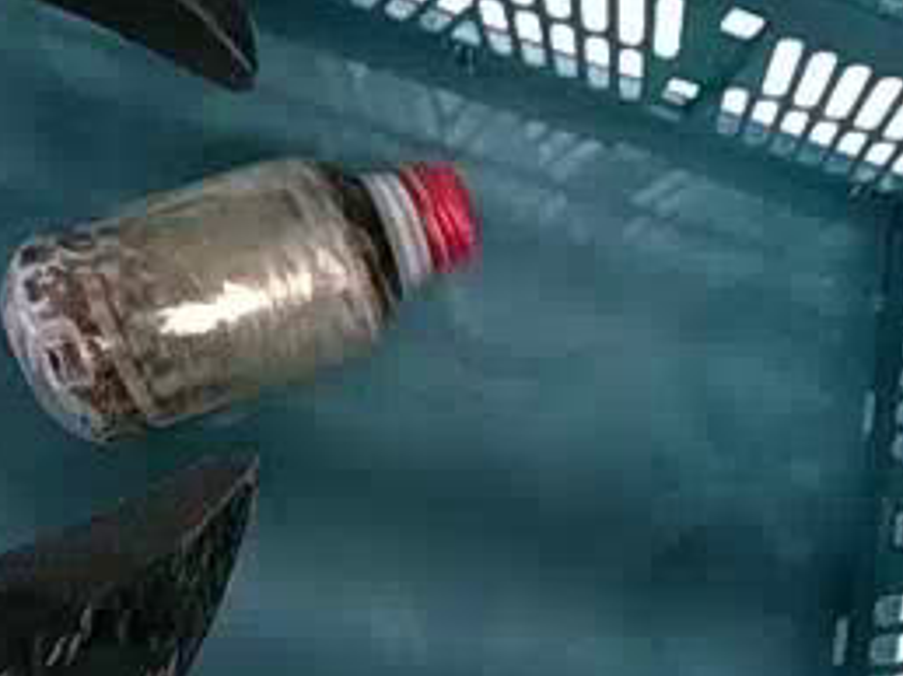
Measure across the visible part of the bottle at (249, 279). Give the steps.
Real size ≈ 14.0 cm
Endpoints: (16, 358), (471, 206)
Size in pixels = √((471 − 16)² + (358 − 206)²) = 480 px
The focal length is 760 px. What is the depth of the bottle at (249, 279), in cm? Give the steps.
Depth = focal length × real size ÷ size in pixels = 760 × 14.0 ÷ 480 = 22.2 cm
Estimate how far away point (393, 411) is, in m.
0.29
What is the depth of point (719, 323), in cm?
32.9
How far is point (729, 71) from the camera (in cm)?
27.7
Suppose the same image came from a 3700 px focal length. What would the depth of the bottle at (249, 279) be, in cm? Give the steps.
Depth = focal length × real size ÷ size in pixels = 3700 × 14.0 ÷ 480 = 107.9 cm
